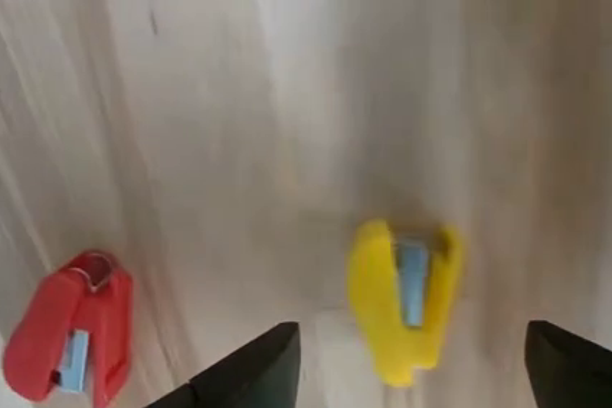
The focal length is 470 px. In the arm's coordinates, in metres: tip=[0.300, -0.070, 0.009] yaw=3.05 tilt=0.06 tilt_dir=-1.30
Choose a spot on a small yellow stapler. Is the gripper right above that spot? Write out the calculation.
Small yellow stapler: at (403, 267)
Where the gripper would land: (421, 339)
Offset right in the picture ≈ -0.005 m
Offset up in the picture ≈ 0.017 m
Picture right, in the arm's axes = (cos(yaw), sin(yaw)) = (cos(3.05), sin(3.05)) = (-0.996, 0.091)
Picture up, in the arm's axes = (-sin(yaw), cos(yaw)) = (-0.091, -0.996)
Move = offset right * picture right + offset up * picture up = -0.005 * (-0.996, 0.091) + 0.017 * (-0.091, -0.996) = (0.003, -0.017) m
Target = tip + move = (0.300, -0.070) + (0.003, -0.017) = (0.303, -0.087) m
Length of the move = sqrt(0.003^2 + (-0.017)^2) = 0.017 m
Lined up (within 0.02 m)? 0.017 < 0.02, so yes
